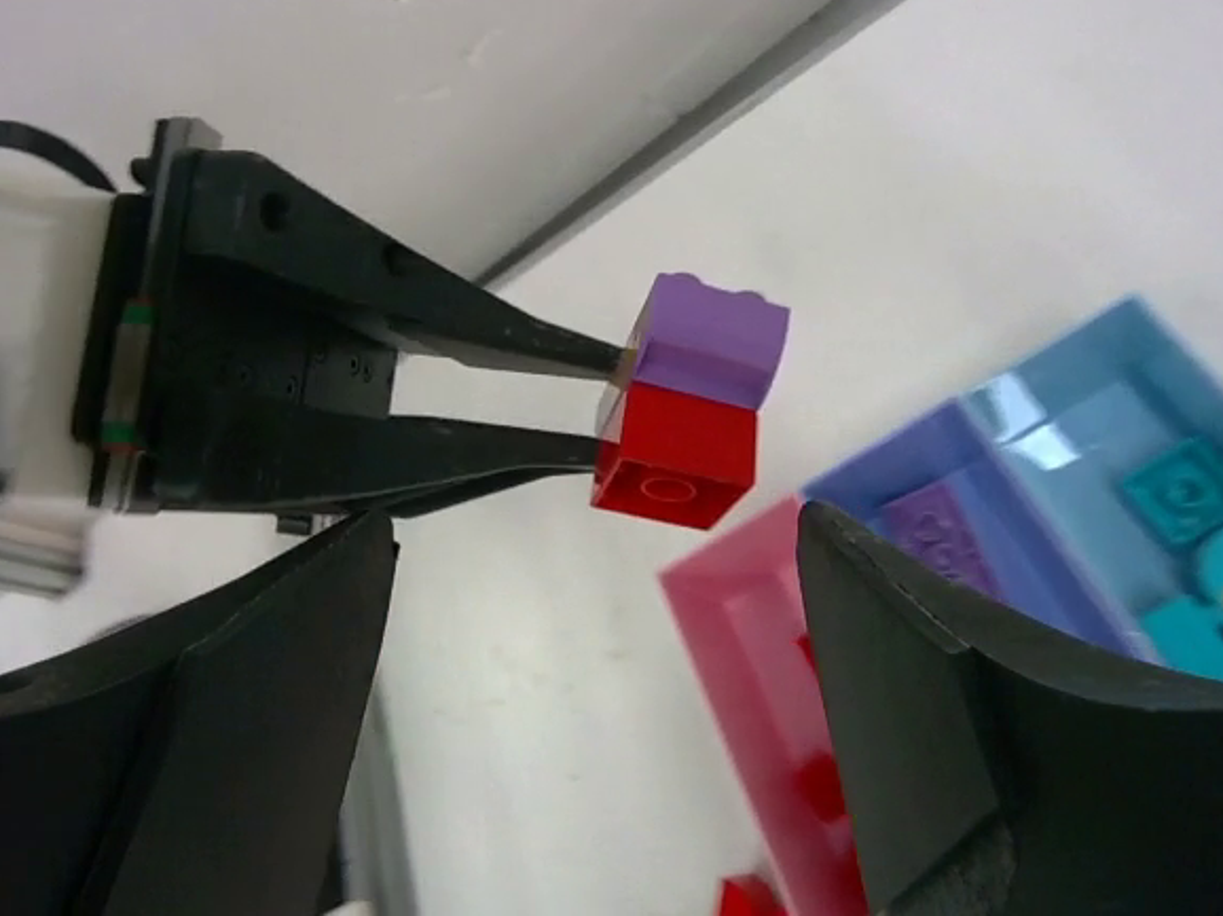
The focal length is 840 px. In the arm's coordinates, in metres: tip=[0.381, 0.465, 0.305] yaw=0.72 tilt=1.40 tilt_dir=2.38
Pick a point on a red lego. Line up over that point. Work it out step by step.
Red lego: at (678, 451)
Where the gripper would land: (897, 727)
Offset right in the image: about 0.003 m
Offset up in the image: about 0.028 m
Image right, in the arm's axes = (cos(yaw), sin(yaw)) = (cos(0.72), sin(0.72)) = (0.752, 0.659)
Image up, in the arm's axes = (-sin(yaw), cos(yaw)) = (-0.659, 0.752)
Move = offset right * image right + offset up * image up = 0.003 * (0.752, 0.659) + 0.028 * (-0.659, 0.752) = (-0.016, 0.023) m
Target = tip + move = (0.381, 0.465) + (-0.016, 0.023) = (0.365, 0.488) m
Length of the move = sqrt((-0.016)^2 + 0.023^2) = 0.028 m
Lined up before moving (within 0.02 m)? 0.028 >= 0.02, so no
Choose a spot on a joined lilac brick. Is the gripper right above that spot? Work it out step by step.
Joined lilac brick: at (707, 343)
Where the gripper would land: (897, 727)
Offset right in the image: about 0.015 m (measured parallel to the ground, though from here the point appears left of the landing spot)
Offset up in the image: about 0.048 m
Image right, in the arm's axes = (cos(yaw), sin(yaw)) = (cos(0.72), sin(0.72)) = (0.752, 0.659)
Image up, in the arm's axes = (-sin(yaw), cos(yaw)) = (-0.659, 0.752)
Move = offset right * image right + offset up * image up = 0.015 * (0.752, 0.659) + 0.048 * (-0.659, 0.752) = (-0.020, 0.046) m
Target = tip + move = (0.381, 0.465) + (-0.020, 0.046) = (0.361, 0.511) m
Length of the move = sqrt((-0.020)^2 + 0.046^2) = 0.050 m
Lined up (within 0.02 m)? 0.050 >= 0.02, so no
